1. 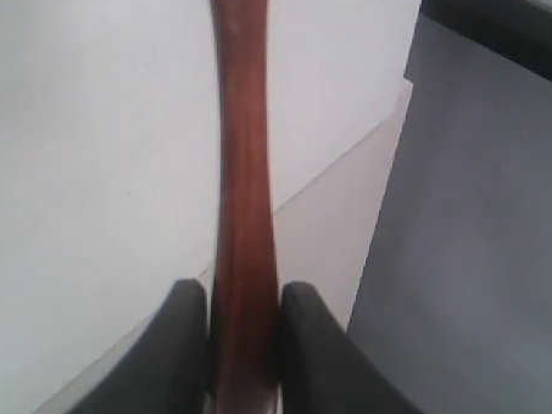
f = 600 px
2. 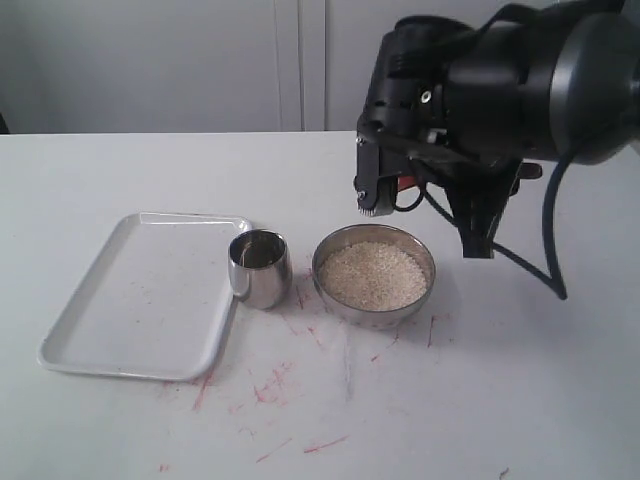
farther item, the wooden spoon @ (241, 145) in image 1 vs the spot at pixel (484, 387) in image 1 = spot at pixel (484, 387) in image 1
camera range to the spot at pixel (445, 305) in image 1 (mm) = 1328
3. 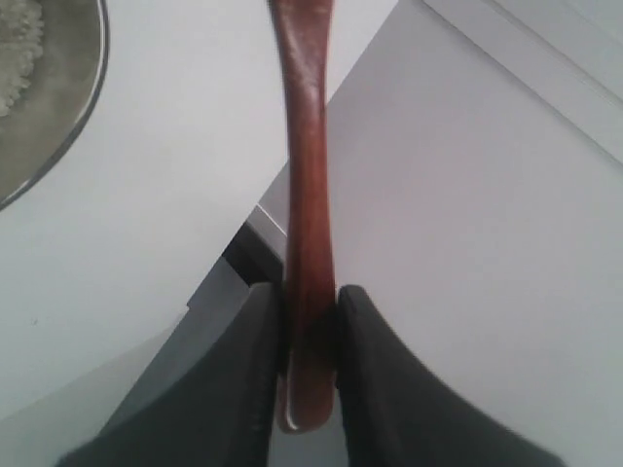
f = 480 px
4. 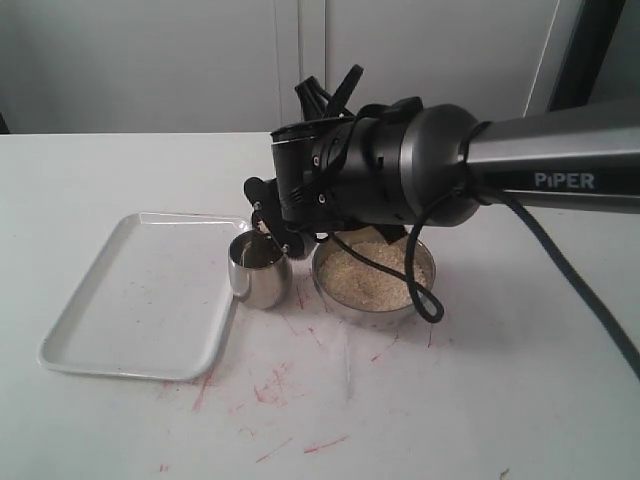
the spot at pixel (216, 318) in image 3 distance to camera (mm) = 1143
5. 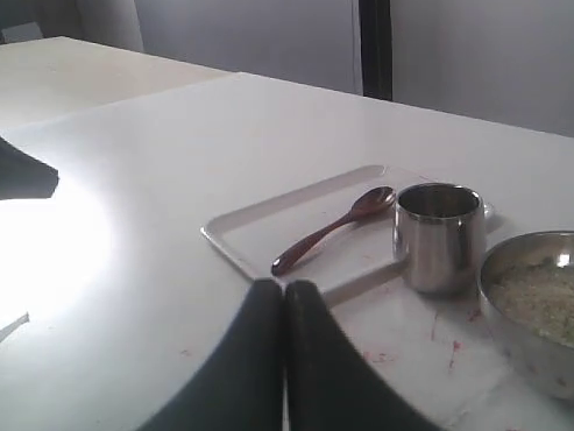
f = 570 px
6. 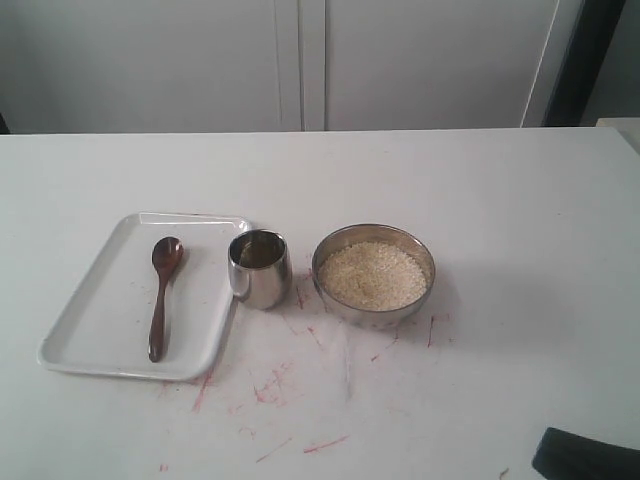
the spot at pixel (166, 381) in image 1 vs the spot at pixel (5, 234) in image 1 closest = spot at pixel (166, 381) in image 1
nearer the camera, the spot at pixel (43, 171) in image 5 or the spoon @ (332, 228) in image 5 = spot at pixel (43, 171) in image 5
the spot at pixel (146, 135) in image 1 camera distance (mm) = 378
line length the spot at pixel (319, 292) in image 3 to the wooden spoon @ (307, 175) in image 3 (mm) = 28
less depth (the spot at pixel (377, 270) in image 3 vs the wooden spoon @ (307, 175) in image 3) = wooden spoon @ (307, 175) in image 3
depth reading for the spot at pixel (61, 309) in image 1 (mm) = 415
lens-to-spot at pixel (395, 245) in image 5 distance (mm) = 492
